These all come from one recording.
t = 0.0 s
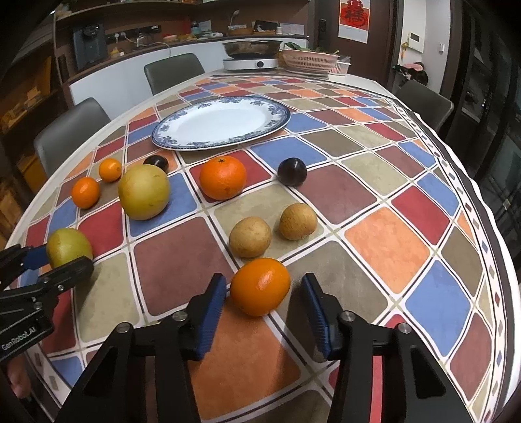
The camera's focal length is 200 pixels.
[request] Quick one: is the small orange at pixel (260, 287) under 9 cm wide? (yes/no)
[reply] Yes
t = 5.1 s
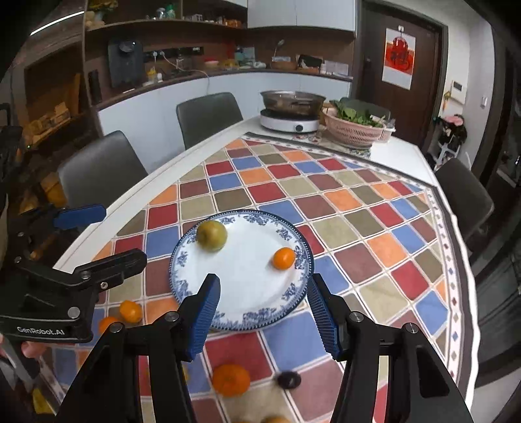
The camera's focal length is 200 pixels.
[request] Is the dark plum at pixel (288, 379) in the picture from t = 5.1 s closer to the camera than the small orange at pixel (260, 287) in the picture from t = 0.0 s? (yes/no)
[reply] No
